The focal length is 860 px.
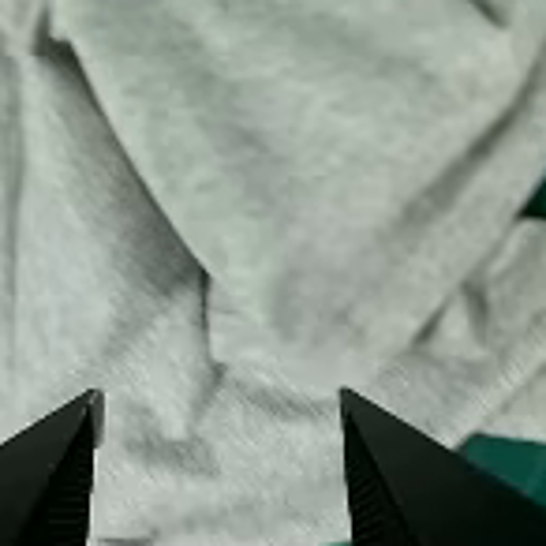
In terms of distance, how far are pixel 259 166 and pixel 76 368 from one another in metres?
0.107

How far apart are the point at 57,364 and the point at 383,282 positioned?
0.426ft

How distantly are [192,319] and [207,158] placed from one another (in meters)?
0.064

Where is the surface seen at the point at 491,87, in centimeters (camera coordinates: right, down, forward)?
(7.0, -6.0, 28.8)

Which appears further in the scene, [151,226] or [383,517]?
[151,226]

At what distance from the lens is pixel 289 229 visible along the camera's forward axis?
0.310 meters

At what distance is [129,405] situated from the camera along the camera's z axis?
0.337 meters

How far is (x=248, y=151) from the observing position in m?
0.304

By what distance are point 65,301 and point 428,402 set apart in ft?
0.451

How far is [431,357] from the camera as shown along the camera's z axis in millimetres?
306

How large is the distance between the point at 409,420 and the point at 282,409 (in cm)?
4.6

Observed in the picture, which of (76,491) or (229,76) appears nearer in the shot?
(76,491)

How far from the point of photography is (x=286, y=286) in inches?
12.27

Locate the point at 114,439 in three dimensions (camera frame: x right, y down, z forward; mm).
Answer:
(-64, 68, 344)

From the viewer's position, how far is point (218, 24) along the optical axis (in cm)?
29.4

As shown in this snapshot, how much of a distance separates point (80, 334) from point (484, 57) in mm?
173

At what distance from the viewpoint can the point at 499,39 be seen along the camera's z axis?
0.935 ft

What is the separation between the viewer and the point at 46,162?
30.5cm

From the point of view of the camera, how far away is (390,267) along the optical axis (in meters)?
0.304

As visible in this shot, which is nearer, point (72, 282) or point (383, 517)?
point (383, 517)

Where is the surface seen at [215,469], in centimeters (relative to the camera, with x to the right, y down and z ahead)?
(-2.3, 7.8, 33.8)
